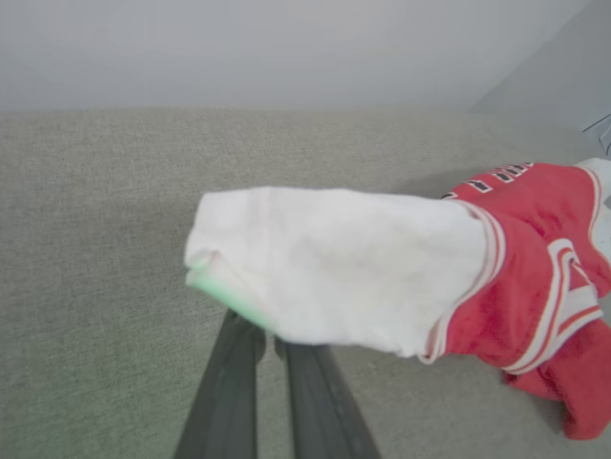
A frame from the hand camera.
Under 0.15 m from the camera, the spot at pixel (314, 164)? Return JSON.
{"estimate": false}

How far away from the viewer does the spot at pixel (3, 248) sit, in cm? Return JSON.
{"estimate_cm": 15.8}

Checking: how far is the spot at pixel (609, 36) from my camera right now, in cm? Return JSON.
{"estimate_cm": 44.8}

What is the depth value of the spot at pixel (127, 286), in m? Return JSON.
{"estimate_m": 0.174}

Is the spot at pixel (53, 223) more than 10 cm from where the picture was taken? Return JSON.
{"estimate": true}

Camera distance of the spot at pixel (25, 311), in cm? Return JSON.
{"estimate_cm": 15.0}

